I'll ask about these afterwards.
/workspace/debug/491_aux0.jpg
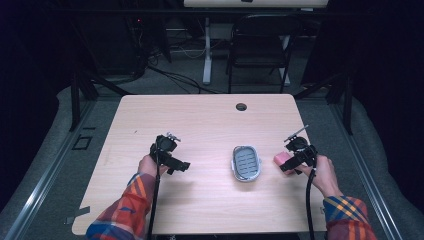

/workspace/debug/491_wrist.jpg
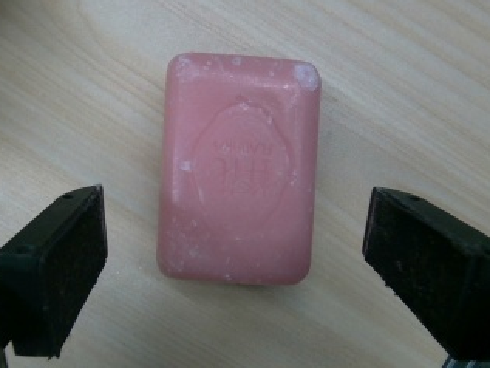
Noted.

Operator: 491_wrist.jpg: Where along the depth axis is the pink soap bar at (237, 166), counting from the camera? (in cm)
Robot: 11.4 centimeters
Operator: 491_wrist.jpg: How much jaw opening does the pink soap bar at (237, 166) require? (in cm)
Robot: 5.2 centimeters
